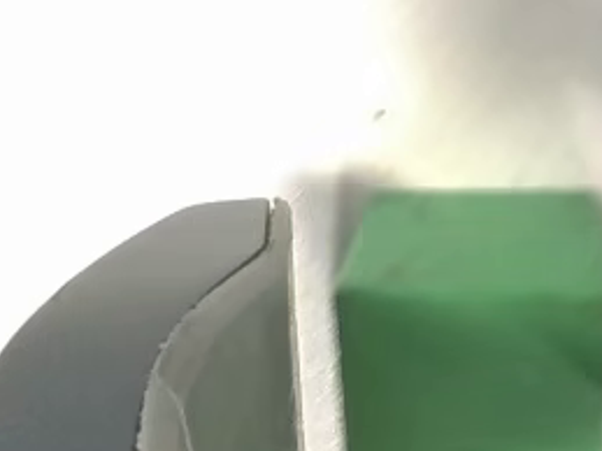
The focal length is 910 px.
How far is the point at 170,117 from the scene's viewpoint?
16.9 centimetres

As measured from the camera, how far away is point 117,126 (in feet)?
0.564

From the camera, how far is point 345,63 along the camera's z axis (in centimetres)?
15.8

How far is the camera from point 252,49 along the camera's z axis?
160 millimetres

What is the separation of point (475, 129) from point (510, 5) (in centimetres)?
2.1

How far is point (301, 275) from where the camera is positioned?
0.176 metres

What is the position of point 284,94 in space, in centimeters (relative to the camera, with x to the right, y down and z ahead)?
(-0.3, -2.3, 16.2)

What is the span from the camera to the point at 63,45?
168 mm

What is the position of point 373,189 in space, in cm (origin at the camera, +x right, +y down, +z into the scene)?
(1.3, -0.6, 16.5)

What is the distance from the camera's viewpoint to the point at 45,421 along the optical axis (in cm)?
8.0

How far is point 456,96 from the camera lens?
155 millimetres

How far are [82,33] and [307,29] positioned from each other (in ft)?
0.137

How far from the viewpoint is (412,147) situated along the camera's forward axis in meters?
0.161

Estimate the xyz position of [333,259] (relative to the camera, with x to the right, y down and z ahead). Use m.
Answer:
(0.006, 0.007, 0.172)

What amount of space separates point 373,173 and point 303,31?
28 mm

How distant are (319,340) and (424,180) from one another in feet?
0.132
